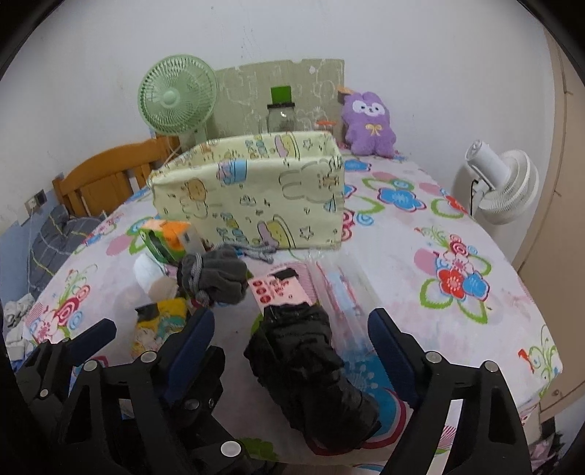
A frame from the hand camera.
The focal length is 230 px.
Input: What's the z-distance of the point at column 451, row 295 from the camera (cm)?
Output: 16.8 centimetres
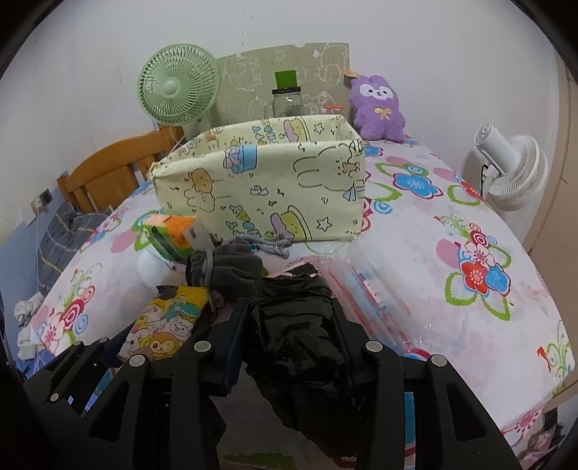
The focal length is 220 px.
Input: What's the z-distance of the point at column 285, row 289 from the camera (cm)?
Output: 10.9 centimetres
